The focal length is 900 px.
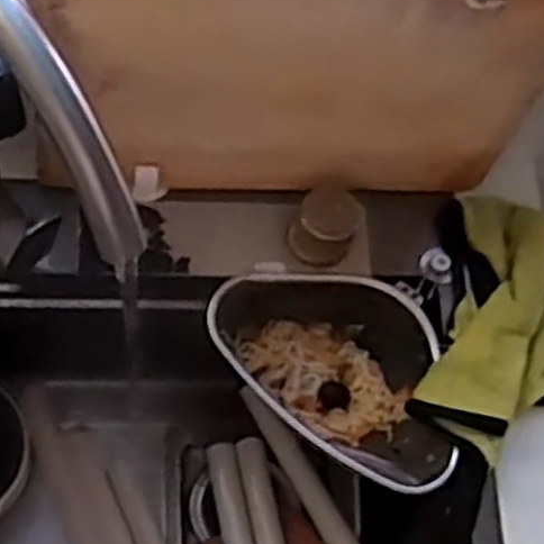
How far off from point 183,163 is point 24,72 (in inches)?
12.61

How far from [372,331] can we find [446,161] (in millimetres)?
149

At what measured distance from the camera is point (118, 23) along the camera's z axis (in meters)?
0.564

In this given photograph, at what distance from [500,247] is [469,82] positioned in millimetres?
142

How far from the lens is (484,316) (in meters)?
0.687

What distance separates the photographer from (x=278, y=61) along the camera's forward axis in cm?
61.3

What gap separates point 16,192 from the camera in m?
0.651

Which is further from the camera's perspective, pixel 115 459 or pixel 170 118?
pixel 115 459

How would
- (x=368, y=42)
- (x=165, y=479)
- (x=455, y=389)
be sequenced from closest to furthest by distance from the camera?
1. (x=368, y=42)
2. (x=455, y=389)
3. (x=165, y=479)

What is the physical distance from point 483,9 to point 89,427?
0.494 m

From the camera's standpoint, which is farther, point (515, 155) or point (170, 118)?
point (515, 155)

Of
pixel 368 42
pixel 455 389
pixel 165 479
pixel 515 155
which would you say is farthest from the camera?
pixel 165 479

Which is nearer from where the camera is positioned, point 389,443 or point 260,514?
point 389,443

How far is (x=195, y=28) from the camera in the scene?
22.87 inches

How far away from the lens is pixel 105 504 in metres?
0.799

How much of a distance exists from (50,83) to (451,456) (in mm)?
425

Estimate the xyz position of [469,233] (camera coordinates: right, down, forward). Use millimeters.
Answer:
(150, -28, 737)

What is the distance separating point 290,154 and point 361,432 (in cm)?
22.7

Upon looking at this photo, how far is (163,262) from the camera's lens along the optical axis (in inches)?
27.15

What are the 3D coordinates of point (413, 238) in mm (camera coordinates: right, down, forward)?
(113, -25, 775)

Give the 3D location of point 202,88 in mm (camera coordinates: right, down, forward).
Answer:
(-49, -124, 627)

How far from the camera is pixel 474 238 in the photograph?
28.88 inches

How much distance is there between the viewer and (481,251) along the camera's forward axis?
0.723m
